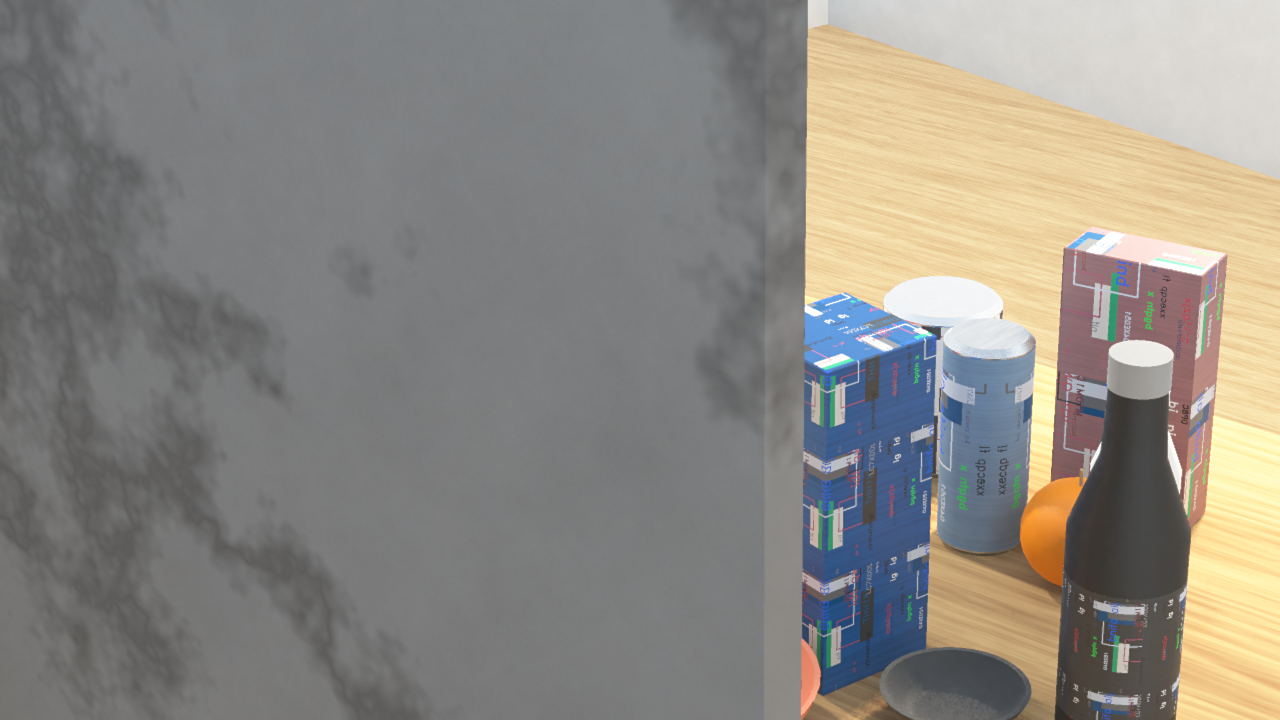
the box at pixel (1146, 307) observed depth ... 1.43 meters.
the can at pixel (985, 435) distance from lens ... 1.42 meters.
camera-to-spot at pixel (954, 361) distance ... 1.41 meters.
